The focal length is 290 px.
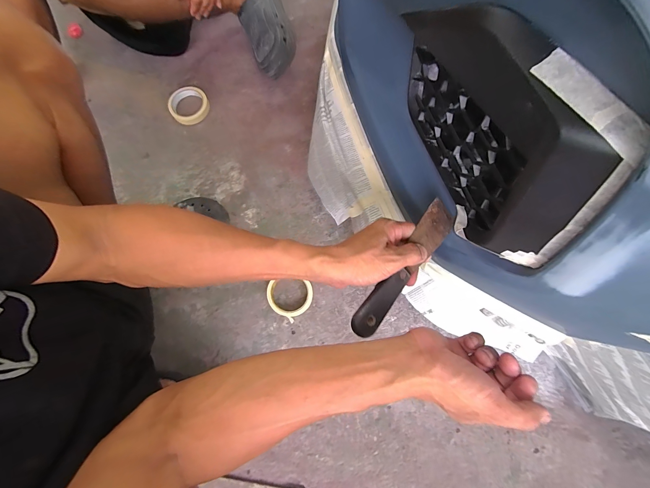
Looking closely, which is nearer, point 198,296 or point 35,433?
point 35,433

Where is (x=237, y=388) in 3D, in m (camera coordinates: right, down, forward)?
(-0.080, 0.132, 0.261)

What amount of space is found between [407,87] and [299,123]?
356 millimetres

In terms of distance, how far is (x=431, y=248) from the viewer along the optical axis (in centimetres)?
37.3

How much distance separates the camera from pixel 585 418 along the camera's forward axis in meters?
0.561

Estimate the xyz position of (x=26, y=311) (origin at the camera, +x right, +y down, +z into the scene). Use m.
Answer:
(-0.237, 0.054, 0.227)

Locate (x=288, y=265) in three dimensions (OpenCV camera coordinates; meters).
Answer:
(-0.041, 0.024, 0.317)

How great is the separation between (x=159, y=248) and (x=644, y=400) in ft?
2.184

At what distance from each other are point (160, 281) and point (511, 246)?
374 millimetres

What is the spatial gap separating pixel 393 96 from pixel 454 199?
0.186m

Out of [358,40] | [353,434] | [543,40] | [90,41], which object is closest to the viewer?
[543,40]

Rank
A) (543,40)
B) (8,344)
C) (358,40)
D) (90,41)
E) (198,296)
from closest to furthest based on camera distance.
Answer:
(543,40), (8,344), (358,40), (198,296), (90,41)

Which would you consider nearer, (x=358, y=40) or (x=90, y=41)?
(x=358, y=40)

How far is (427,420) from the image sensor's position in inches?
22.29

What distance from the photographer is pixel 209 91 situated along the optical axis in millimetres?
751

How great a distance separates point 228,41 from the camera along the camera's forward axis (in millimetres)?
785

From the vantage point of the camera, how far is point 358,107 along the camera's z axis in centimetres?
48.6

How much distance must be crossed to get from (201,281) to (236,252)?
5.4cm

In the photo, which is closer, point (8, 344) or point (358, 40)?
point (8, 344)

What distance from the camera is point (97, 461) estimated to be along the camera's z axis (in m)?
0.219

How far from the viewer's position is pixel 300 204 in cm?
67.1

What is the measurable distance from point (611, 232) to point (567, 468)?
62.2 cm

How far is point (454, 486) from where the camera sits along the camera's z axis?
54.0cm
